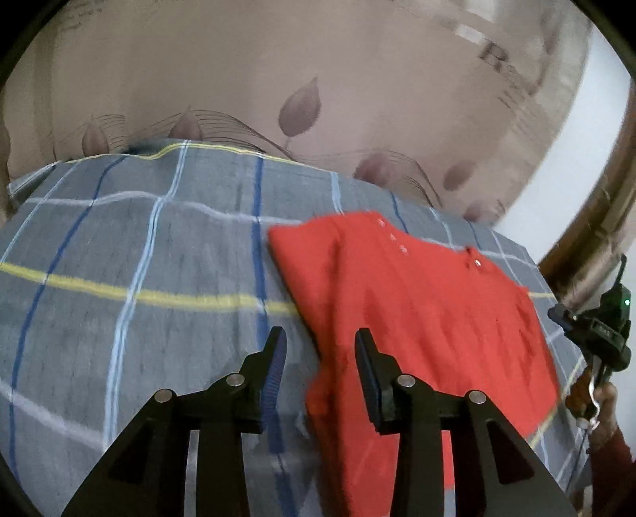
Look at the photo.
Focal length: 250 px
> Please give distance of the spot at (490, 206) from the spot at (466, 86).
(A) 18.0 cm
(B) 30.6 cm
B
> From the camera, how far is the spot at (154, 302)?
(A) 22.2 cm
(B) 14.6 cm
B
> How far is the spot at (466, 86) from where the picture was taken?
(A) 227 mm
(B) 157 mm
A
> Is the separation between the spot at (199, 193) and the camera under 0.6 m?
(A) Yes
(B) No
A
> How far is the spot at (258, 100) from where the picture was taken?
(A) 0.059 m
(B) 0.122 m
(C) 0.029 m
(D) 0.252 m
D
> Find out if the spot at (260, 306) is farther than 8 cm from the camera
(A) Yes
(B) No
A
